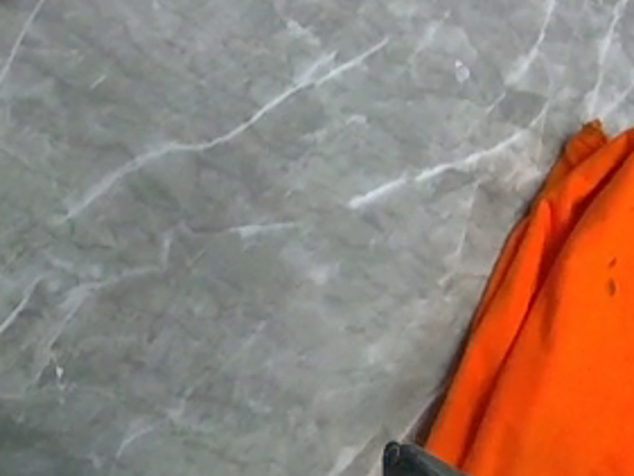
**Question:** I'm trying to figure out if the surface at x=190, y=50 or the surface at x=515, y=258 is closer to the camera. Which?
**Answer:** surface at x=190, y=50

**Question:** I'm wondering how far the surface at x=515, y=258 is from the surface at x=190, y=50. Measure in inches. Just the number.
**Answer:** 5.6

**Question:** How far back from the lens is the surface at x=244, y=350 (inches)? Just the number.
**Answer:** 11.3

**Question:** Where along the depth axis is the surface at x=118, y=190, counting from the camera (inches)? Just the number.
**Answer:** 10.4

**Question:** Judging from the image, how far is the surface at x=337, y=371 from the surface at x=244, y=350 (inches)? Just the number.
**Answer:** 1.5

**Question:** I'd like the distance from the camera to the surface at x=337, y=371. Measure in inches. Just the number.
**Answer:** 12.1

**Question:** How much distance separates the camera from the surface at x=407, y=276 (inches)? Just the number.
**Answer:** 12.8

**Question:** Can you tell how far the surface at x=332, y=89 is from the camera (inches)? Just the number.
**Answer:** 12.0

